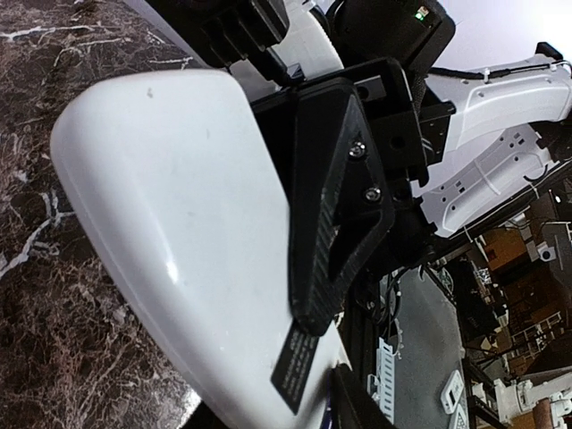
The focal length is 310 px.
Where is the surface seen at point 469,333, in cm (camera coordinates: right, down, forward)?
(232.2, 143.2, 304.6)

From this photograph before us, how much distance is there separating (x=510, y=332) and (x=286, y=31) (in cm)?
513.5

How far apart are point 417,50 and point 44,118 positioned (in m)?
0.313

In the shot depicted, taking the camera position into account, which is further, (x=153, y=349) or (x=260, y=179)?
(x=153, y=349)

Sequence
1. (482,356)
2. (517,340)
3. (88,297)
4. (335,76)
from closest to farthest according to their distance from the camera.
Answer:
1. (335,76)
2. (88,297)
3. (482,356)
4. (517,340)

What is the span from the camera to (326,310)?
0.082 meters

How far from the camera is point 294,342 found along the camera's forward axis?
7.3 centimetres

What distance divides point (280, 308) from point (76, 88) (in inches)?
13.23

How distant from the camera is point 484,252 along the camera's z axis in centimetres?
384.5

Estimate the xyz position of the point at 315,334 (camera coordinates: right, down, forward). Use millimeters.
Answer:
(10, 32, 79)

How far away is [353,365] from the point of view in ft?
1.147

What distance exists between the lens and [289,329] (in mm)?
72

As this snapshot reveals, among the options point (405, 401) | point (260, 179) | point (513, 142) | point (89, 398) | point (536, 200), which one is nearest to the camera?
point (260, 179)

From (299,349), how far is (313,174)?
1.93 inches

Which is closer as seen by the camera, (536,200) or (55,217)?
(55,217)

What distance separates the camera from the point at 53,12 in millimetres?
282

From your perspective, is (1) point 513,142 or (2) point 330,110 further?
(1) point 513,142

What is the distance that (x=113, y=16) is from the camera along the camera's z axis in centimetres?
37.6

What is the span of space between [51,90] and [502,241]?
17.338 feet

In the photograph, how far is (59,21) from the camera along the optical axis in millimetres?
285

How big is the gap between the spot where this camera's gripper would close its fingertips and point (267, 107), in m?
0.099

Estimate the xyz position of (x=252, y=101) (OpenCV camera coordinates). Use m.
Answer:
(-0.012, -0.054, 0.137)

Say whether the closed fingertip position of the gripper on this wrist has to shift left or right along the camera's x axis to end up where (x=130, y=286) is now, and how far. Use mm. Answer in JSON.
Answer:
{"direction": "left", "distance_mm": 26}

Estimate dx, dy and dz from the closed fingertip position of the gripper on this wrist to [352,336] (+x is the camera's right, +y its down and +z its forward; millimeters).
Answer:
(96, 106, 287)

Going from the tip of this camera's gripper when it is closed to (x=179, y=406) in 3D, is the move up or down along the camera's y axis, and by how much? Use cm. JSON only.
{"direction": "down", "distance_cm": 8.6}

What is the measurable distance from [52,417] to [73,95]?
29.7 cm

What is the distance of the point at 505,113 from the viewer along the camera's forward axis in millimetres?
214
